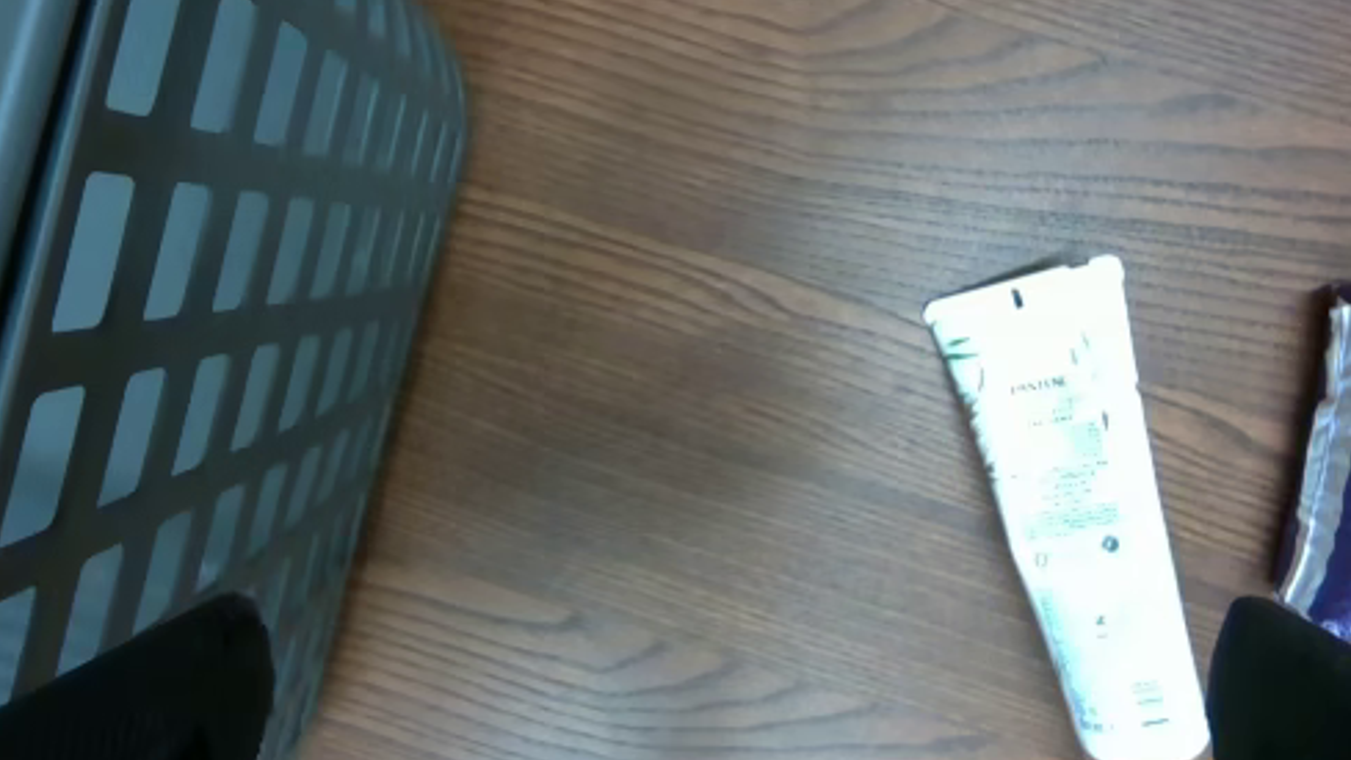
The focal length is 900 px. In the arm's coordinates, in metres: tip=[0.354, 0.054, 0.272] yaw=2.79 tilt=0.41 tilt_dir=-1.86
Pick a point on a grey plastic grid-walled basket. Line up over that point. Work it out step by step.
Grey plastic grid-walled basket: at (172, 393)
Where the gripper would land: (742, 382)
Offset right in the image ≈ -0.112 m
Offset up in the image ≈ 0.017 m
Image right, in the arm's axes = (cos(yaw), sin(yaw)) = (cos(2.79), sin(2.79)) = (-0.939, 0.344)
Image up, in the arm's axes = (-sin(yaw), cos(yaw)) = (-0.344, -0.939)
Move = offset right * image right + offset up * image up = -0.112 * (-0.939, 0.344) + 0.017 * (-0.344, -0.939) = (0.099, -0.054) m
New position = tip + move = (0.354, 0.054) + (0.099, -0.054) = (0.453, 0.000) m
Length of the move = sqrt(0.099^2 + (-0.054)^2) = 0.113 m
Already lined up (within 0.02 m)? 0.113 >= 0.02, so no
